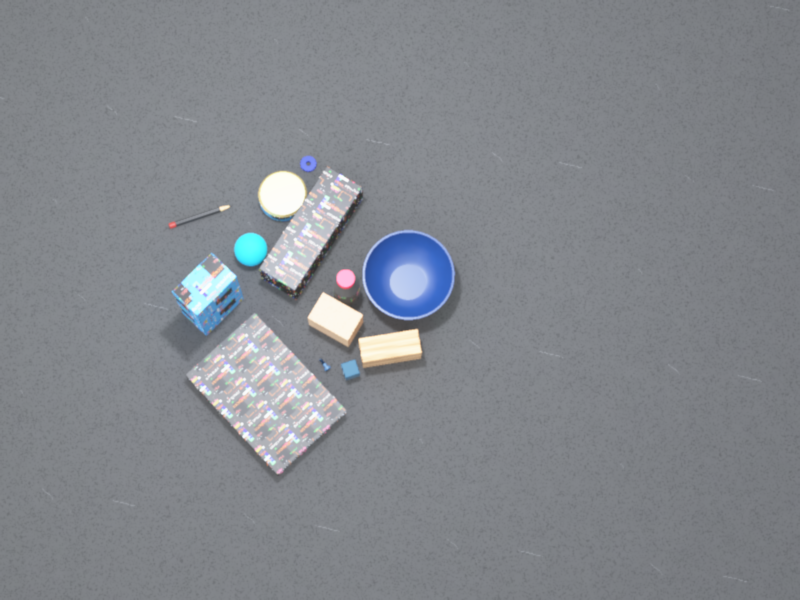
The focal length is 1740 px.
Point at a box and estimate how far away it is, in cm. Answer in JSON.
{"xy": [335, 319], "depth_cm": 297.7}
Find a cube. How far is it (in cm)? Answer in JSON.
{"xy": [350, 369], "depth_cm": 298.8}
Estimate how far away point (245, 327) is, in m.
3.003
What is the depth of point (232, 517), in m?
2.953
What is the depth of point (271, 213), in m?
3.044
